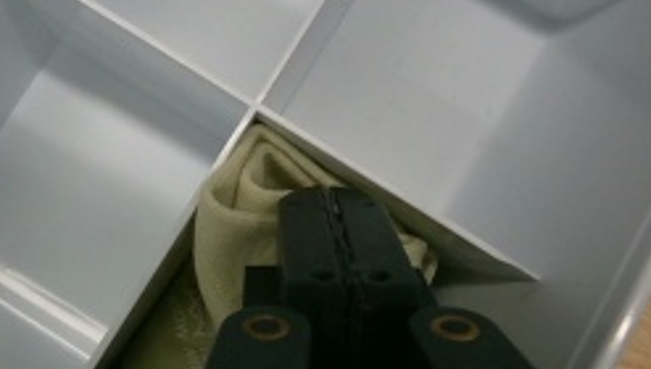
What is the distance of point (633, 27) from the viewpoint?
13.1 cm

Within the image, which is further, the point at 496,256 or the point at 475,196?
the point at 475,196

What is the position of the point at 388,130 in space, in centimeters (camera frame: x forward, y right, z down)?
(15.8, 1.7, -1.5)

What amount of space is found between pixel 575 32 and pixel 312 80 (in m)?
0.071

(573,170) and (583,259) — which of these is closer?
(583,259)

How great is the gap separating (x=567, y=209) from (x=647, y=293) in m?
0.030

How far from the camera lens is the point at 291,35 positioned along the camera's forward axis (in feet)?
0.516

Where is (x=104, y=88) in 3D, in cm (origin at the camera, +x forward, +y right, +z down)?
(14.8, -5.9, -2.6)

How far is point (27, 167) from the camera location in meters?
0.144

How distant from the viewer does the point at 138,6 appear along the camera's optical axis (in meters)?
0.153

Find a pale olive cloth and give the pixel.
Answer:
[246,227]

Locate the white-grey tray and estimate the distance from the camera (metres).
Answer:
(46, 146), 0.145 metres

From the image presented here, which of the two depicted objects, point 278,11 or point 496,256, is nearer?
point 496,256

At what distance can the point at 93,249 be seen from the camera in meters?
0.144

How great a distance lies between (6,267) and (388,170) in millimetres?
103

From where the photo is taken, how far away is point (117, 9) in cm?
15.2

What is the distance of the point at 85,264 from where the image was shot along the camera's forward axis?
0.144 m

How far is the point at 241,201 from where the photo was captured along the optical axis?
0.304 ft

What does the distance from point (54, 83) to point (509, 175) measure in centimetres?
12.0
